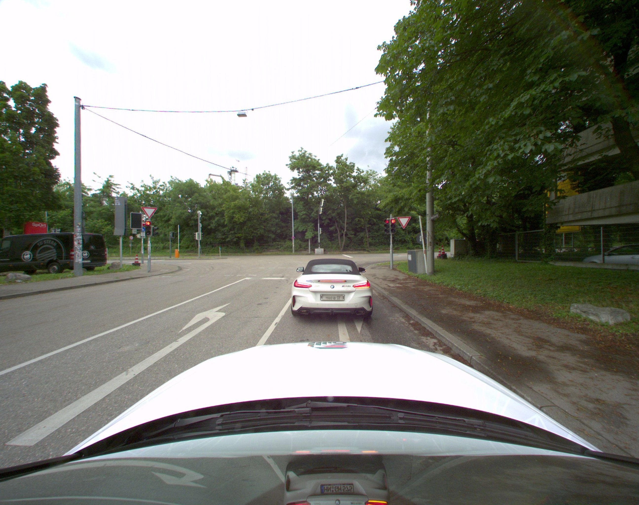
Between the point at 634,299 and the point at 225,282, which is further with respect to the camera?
the point at 225,282

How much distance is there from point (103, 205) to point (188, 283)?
156ft

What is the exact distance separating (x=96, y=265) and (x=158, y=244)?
32906 mm

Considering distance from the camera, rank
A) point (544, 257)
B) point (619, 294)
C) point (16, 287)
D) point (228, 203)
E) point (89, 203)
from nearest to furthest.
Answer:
point (619, 294), point (16, 287), point (544, 257), point (228, 203), point (89, 203)

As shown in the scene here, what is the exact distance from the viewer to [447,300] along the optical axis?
6.49 meters

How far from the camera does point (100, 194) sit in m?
45.2

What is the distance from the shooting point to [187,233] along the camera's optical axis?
4203 cm

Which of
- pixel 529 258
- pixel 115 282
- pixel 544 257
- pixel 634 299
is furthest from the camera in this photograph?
pixel 529 258

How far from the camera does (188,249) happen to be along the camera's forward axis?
41.2 metres

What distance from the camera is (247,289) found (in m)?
9.07

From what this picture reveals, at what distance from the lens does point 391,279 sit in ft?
37.0

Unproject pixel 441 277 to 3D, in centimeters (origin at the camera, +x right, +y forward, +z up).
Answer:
(510, 1032, -111)

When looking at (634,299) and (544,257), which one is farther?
(544,257)

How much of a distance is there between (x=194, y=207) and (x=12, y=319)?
1484 inches

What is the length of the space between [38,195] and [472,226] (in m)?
34.2

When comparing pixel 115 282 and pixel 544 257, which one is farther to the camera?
pixel 544 257

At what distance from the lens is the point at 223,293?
8.60 meters

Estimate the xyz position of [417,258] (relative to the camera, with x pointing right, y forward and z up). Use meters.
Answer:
(4.74, 12.19, -0.38)

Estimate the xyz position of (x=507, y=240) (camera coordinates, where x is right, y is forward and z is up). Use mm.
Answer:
(15222, 19873, 848)

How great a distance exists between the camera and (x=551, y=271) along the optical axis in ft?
30.1

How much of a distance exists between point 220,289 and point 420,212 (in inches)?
1543

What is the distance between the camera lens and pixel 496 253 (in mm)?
16944

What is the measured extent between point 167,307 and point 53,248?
12.9 meters
